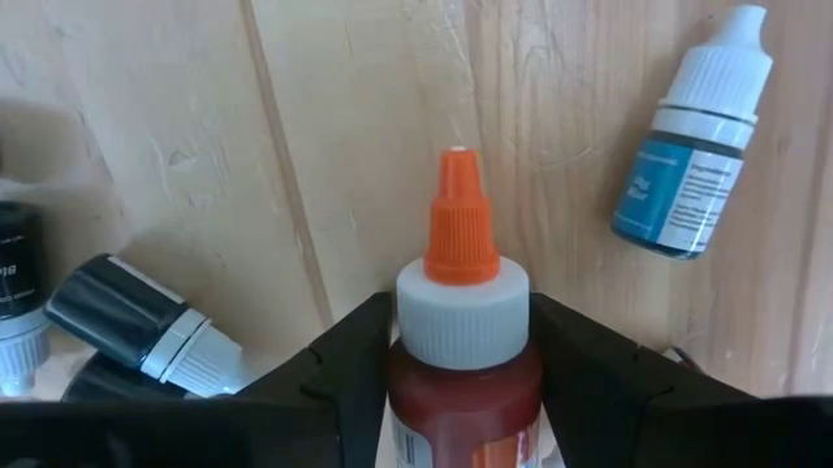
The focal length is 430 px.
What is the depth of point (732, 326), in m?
0.11
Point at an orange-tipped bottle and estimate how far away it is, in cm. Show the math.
Pixel: (464, 388)
Edges: (398, 307), (527, 307)
Size in pixels = 527 − 398 = 129 px
Actual size ≈ 2.6 cm
Distance from the camera = focal length × actual size / size in pixels = 430 × 2.6 / 129 = 8.7 cm
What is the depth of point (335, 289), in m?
0.11
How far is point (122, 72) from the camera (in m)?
0.09
